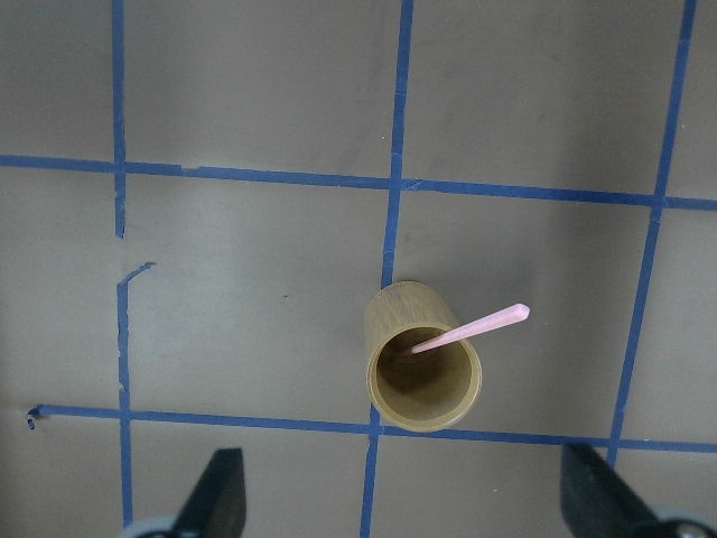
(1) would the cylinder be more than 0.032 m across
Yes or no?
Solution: Yes.
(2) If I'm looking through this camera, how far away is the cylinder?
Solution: 0.429 m.
